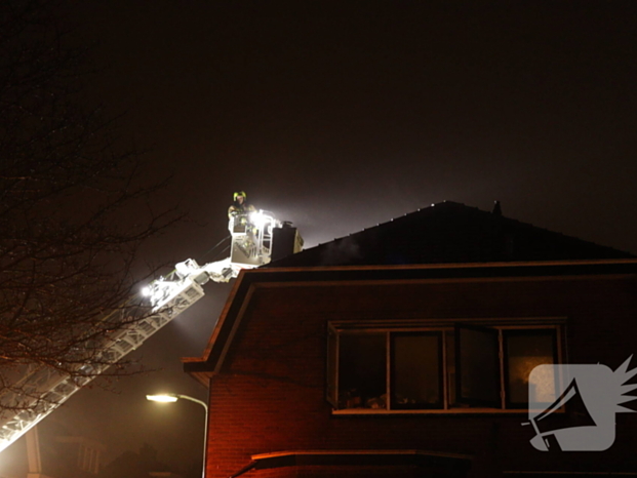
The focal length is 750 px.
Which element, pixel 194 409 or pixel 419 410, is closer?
pixel 419 410

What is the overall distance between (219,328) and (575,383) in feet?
21.0

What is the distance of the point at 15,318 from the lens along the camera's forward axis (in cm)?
1014

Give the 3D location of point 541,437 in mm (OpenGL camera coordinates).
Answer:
(3777, -3369, -12713)

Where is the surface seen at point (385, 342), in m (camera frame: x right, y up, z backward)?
(1.23, -1.90, -13.86)

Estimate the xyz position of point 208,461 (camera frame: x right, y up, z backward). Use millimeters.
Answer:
(-1975, -3998, -13577)

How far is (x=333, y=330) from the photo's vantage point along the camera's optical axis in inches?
553

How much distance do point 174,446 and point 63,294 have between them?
4582cm

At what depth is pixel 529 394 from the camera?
13.1m

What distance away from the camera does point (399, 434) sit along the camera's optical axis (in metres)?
13.2

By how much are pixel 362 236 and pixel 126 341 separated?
15.0m

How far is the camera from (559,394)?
12.9m

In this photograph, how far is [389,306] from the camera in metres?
14.0

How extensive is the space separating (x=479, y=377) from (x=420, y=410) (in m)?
1.26

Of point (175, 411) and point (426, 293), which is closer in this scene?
point (426, 293)

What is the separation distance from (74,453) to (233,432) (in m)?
33.3

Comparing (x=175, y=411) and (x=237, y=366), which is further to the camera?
(x=175, y=411)

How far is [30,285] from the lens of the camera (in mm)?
10029

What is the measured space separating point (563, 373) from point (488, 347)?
4.42 ft

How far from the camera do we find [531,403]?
42.6 ft

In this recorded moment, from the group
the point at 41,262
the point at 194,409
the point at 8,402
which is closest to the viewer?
the point at 41,262

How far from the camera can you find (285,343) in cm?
1408

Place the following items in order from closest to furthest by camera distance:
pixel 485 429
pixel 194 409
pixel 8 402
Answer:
pixel 485 429 < pixel 8 402 < pixel 194 409
